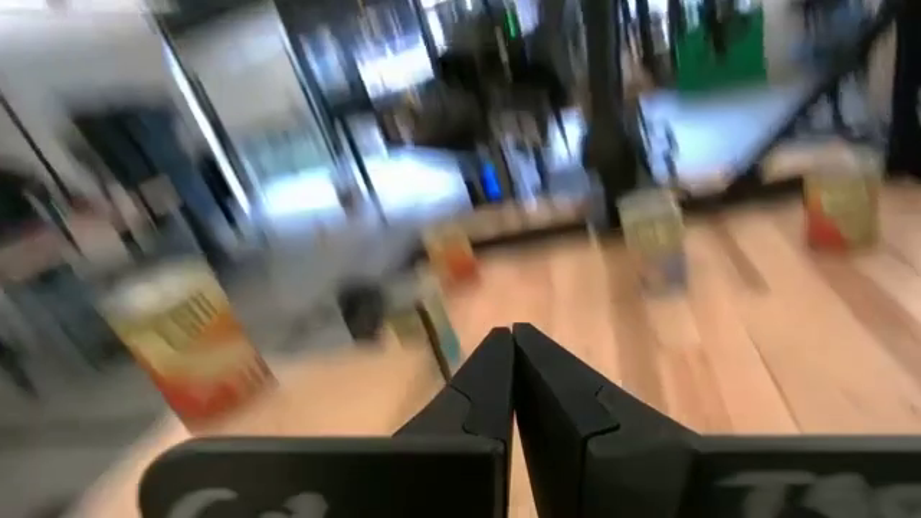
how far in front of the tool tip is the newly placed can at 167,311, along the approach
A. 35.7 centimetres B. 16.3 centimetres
B.

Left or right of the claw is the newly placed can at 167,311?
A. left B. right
A.

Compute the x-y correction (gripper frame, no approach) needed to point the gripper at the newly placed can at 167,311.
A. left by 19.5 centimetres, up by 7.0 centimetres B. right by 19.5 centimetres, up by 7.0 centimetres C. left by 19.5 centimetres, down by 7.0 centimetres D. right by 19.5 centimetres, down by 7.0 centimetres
C.

